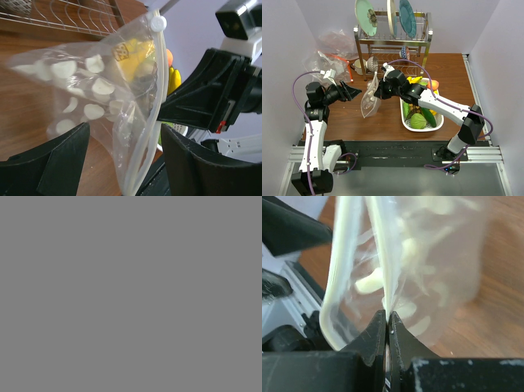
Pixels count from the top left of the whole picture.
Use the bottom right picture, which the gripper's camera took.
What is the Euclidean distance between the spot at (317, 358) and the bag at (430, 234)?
0.351 meters.
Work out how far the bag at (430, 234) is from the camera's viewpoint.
0.360 meters.
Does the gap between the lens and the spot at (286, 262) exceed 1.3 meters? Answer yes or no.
No.
